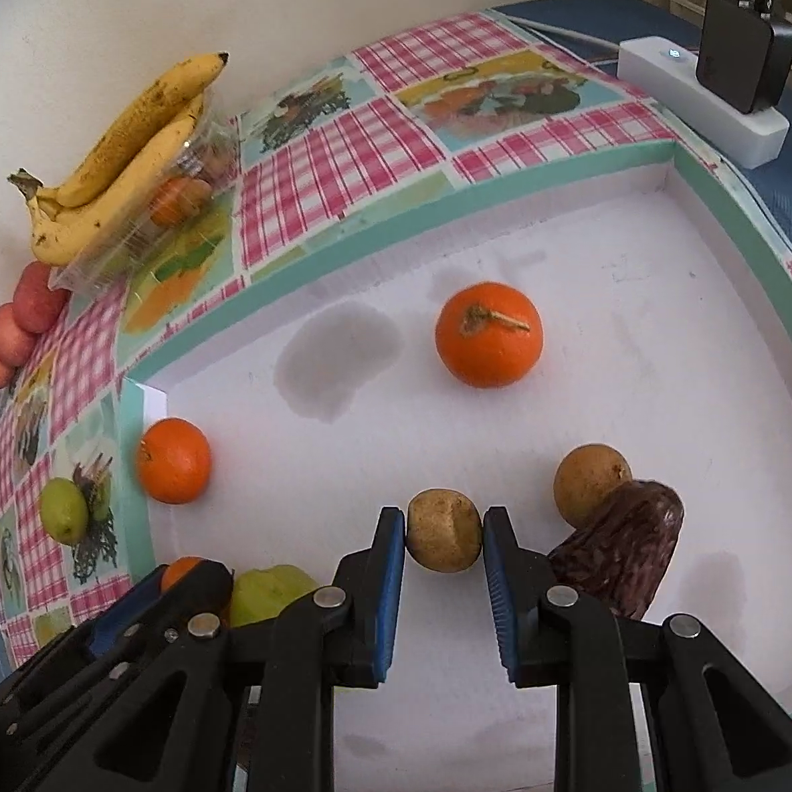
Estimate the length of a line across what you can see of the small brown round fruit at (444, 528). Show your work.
Actual size ≈ 2.5 cm
Endpoints: (444, 489), (444, 573)
Size in the image = 573 − 489 = 84 px
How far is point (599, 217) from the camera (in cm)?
15.6
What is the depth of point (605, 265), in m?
0.151
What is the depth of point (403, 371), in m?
0.160
